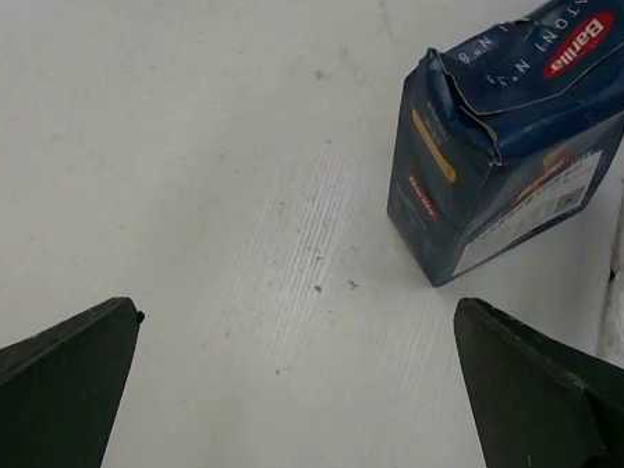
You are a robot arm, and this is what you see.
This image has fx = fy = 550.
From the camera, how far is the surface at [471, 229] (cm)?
From the lens, the surface at [471, 229] is about 30.2 centimeters away.
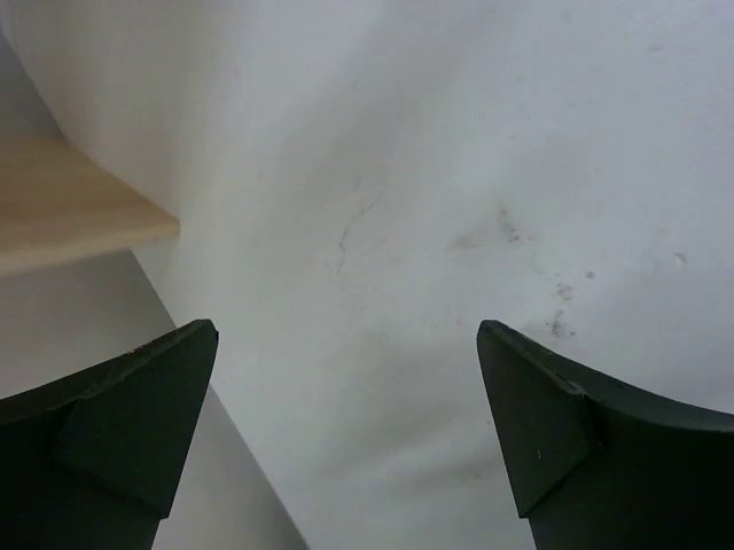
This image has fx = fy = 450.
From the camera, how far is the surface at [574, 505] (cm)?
From the lens, the surface at [574, 505] is about 8.3 centimeters away.
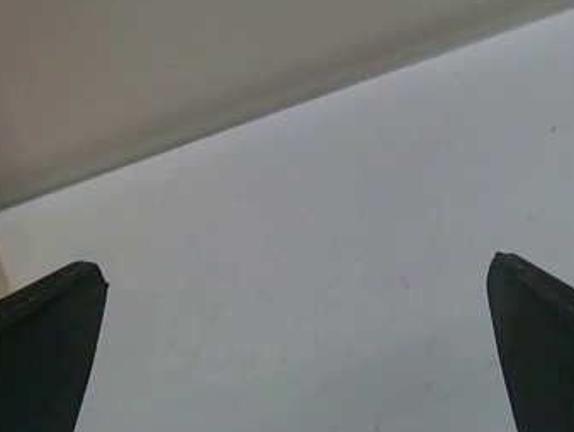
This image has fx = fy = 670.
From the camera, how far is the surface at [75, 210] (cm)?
From the lens, the surface at [75, 210] is about 71.1 centimeters away.
